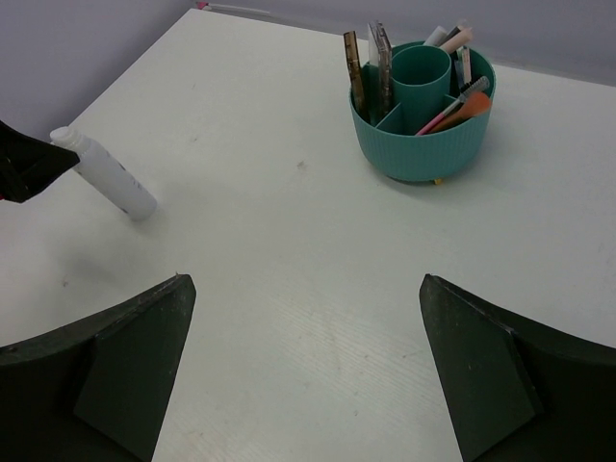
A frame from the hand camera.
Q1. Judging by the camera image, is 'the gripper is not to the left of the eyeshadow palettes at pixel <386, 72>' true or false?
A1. False

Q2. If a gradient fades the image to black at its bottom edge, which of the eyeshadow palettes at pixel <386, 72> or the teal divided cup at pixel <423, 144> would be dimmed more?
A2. The teal divided cup

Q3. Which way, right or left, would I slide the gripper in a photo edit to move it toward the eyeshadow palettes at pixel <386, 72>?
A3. Right

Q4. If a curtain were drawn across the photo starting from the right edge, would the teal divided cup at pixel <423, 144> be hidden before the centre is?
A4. Yes

